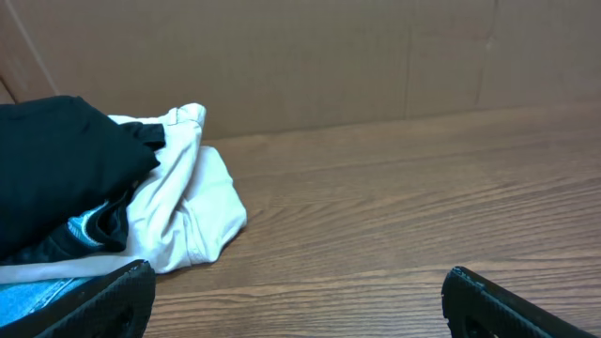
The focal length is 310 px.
Distance of pixel (409, 114) from the lens?
Options: 87.6cm | 61.7cm
=> 61.7cm
Let me check the distance from pixel (409, 114) to pixel (54, 45).
Options: 66.6cm | 139.3cm
=> 66.6cm
Depth order question: does pixel (74, 249) come after pixel (556, 125) going away from the camera?
Options: Yes | No
=> No
Please report the distance between the lens and pixel (301, 108).
Options: 39.3cm | 60.2cm | 92.1cm | 25.7cm
=> 60.2cm
What is the distance between the camera and pixel (320, 324)?
Options: 111.4cm | 25.7cm | 53.5cm
=> 25.7cm
At what distance from the camera does pixel (54, 45) appear?
Options: 52.8cm | 91.6cm
=> 52.8cm
What is the depth value of pixel (218, 213)?
Options: 36.2cm | 17.0cm
=> 36.2cm
